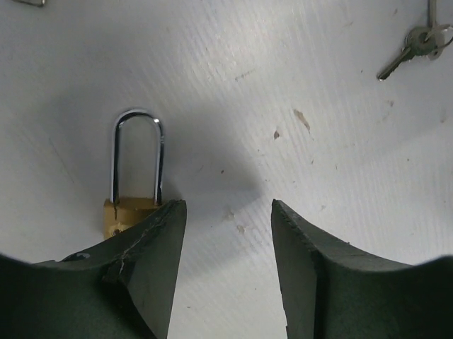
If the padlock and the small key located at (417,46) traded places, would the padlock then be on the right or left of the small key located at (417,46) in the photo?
right
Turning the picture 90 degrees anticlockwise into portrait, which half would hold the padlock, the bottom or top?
bottom
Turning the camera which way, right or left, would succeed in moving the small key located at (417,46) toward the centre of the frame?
right
